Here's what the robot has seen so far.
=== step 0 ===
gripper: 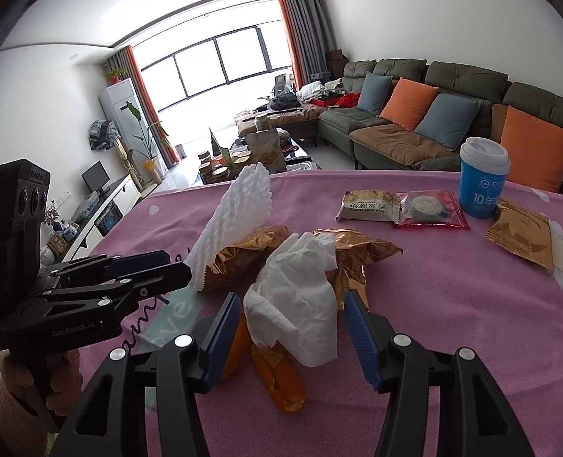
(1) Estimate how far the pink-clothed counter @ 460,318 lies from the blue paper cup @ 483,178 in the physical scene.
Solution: 136 millimetres or so.
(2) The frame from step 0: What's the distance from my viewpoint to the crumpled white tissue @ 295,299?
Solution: Roughly 121 millimetres from the viewpoint.
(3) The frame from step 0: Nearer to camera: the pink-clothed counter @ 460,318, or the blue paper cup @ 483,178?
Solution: The pink-clothed counter, by the look of it.
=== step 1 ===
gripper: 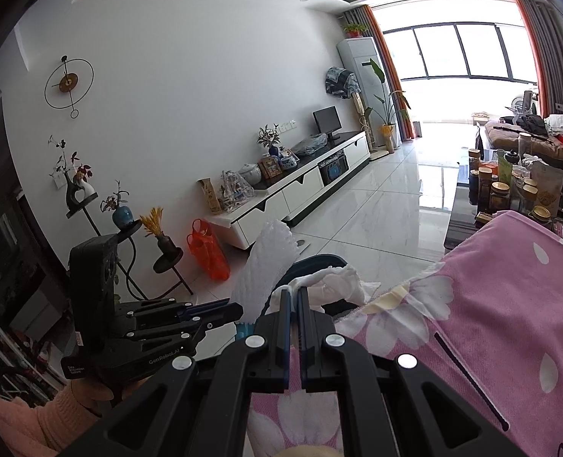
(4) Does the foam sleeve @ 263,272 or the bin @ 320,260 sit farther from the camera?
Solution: The bin is the more distant one.
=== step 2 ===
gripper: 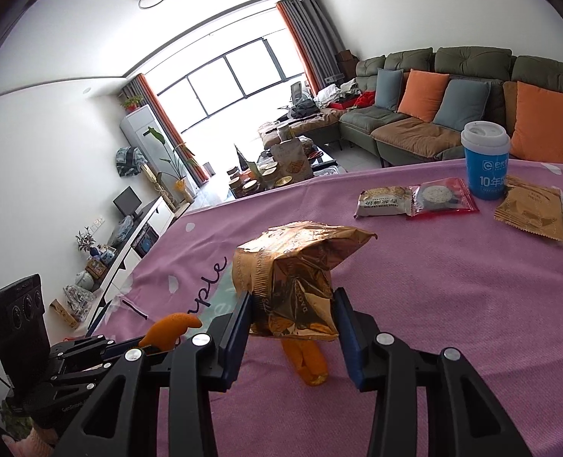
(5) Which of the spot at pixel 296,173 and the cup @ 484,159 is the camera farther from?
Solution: The spot at pixel 296,173 is farther.
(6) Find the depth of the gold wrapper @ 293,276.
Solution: Estimated at 111 millimetres.
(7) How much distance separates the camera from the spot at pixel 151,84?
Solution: Depth: 3297 millimetres.
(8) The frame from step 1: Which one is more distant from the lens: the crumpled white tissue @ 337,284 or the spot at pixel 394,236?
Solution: I'd go with the spot at pixel 394,236.
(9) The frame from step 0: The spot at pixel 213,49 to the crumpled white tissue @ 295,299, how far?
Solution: About 5302 millimetres.
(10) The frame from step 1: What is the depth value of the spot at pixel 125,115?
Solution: 1223 millimetres.
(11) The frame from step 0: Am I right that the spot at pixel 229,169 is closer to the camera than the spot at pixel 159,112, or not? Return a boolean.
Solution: True
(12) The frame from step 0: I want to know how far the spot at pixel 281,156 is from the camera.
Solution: Looks like 1089 millimetres.
